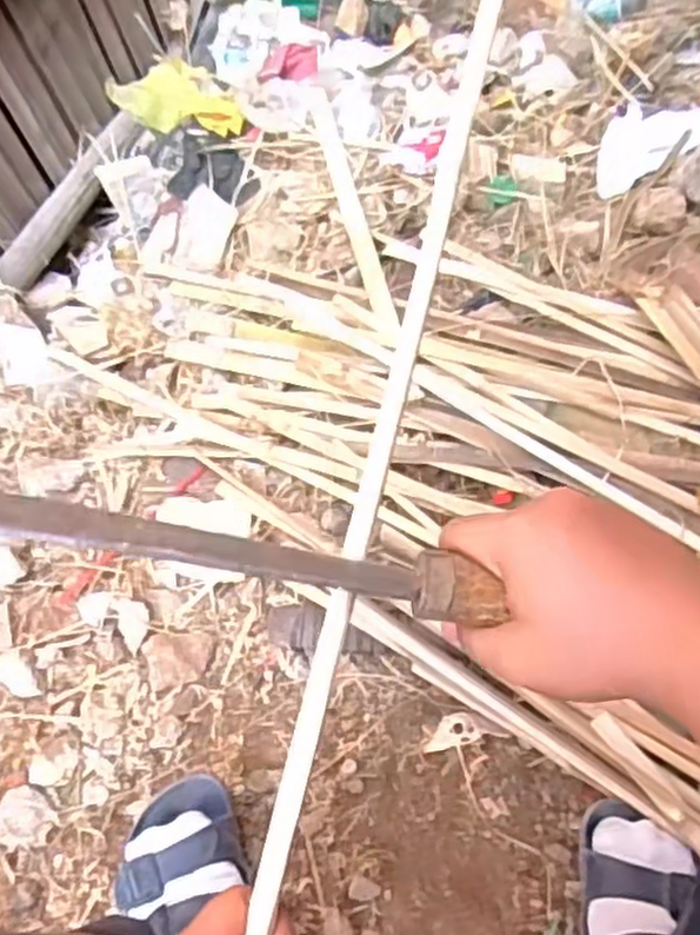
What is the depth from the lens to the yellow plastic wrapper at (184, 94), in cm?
114.2
